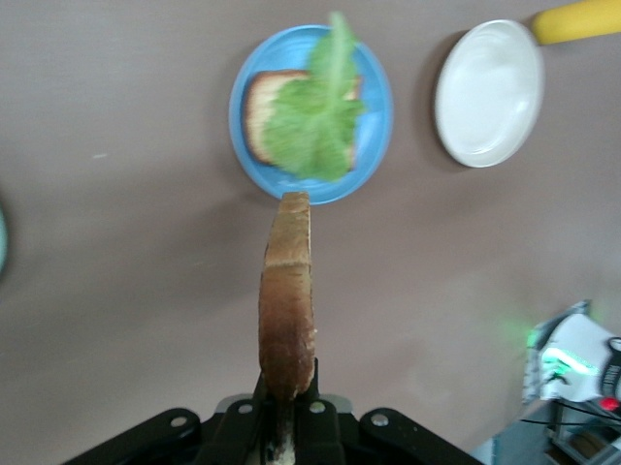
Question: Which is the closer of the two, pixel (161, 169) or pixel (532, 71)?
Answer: pixel (161, 169)

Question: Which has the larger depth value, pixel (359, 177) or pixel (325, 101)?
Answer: pixel (359, 177)

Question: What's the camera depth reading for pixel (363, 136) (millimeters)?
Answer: 473mm

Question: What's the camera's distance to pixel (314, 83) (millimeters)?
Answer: 414mm

